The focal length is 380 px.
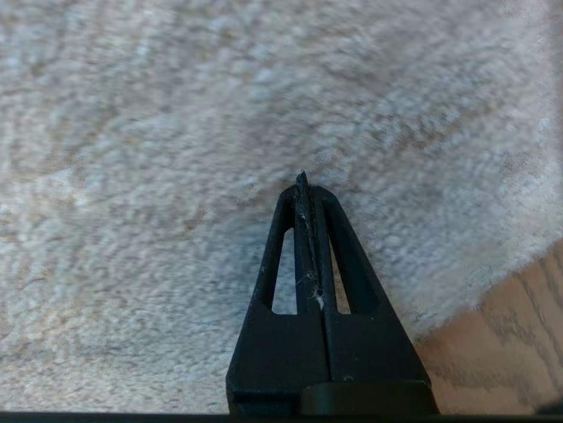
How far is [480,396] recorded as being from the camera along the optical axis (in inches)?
9.85

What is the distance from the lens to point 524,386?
0.253 meters

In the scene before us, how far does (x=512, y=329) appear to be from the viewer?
21.7 centimetres

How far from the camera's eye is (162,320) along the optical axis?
14.2 centimetres

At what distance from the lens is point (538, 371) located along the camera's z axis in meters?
0.246

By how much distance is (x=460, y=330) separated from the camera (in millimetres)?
205
